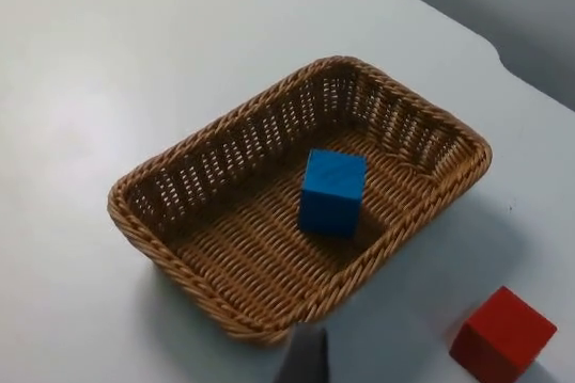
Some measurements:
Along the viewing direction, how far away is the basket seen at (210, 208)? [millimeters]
Roughly 580 mm from the viewpoint.
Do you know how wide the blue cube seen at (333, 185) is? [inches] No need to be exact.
It's about 2 in across.
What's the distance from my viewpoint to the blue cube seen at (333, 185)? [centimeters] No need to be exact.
About 53 cm from the camera.
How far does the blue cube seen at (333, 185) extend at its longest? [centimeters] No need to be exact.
around 7 cm
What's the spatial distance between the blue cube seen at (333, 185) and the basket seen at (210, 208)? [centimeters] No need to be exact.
approx 12 cm
